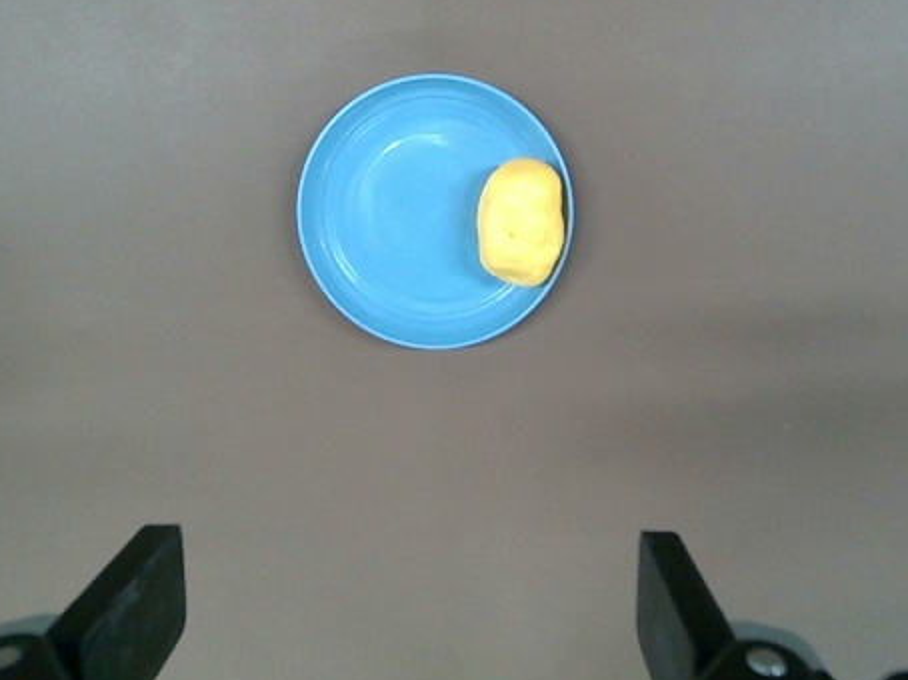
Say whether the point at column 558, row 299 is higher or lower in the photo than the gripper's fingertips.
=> Higher
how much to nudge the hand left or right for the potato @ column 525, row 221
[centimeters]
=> Right by 5.3 centimeters
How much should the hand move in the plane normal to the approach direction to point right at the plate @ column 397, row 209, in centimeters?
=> Left by 3.9 centimeters and up by 5.1 centimeters
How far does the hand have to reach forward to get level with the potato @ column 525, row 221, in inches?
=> 14.8 inches
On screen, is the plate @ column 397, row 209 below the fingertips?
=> No
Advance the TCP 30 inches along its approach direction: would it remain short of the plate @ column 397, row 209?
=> No
